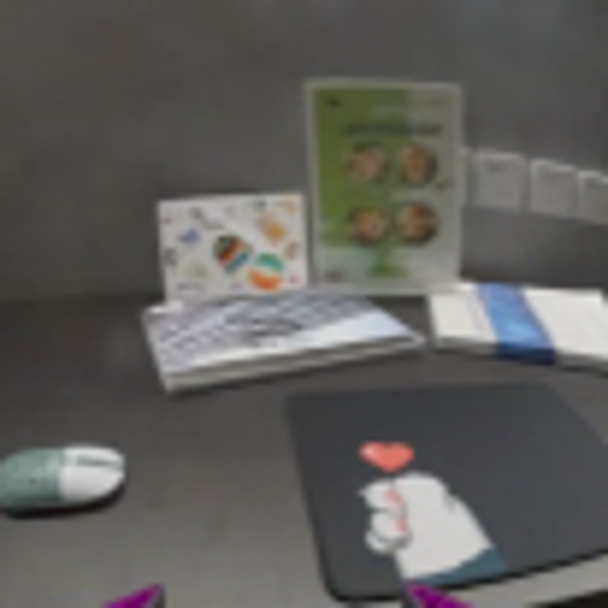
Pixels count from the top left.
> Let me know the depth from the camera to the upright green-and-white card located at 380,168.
69.2 centimeters
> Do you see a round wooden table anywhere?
No
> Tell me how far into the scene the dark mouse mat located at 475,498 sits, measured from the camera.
35.2 centimeters
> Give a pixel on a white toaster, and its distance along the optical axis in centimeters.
I can't see the white toaster here.
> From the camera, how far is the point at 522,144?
76.4 centimeters
